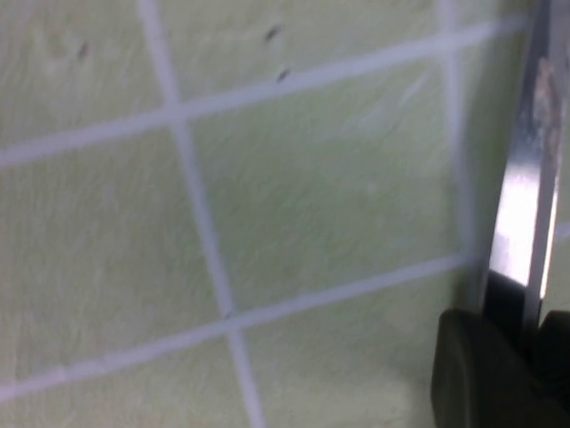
The z-distance from the camera to the spot at (510, 259) is 4.7 inches.
From the spot at (561, 145) to the spot at (214, 359) it is 3.0 inches.
In camera coordinates, the spot at (431, 152) has a depth of 4.6 inches.
The direct distance between the spot at (428, 136) and the spot at (341, 157) works out to 0.7 inches.
In the real scene, the spot at (510, 259) and the spot at (270, 415) are separated by 2.2 inches, point to point.
The spot at (270, 415) lies at roughly 4.9 inches from the camera.
